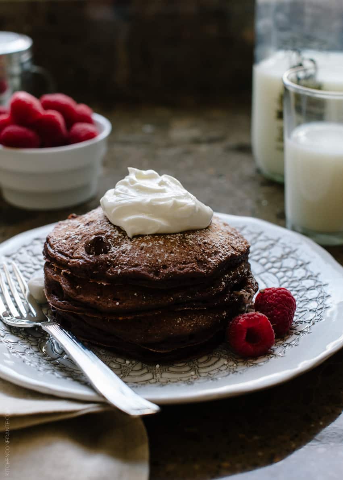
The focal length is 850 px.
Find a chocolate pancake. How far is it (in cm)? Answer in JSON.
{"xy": [147, 284], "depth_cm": 40.5}
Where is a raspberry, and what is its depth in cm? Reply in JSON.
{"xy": [277, 308], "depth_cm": 42.7}
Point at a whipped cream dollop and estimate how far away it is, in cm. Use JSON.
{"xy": [154, 205], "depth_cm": 42.8}
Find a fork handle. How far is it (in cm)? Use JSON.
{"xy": [100, 373], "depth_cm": 38.4}
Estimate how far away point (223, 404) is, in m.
0.392
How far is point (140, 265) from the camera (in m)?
0.408
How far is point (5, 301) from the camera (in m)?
0.455
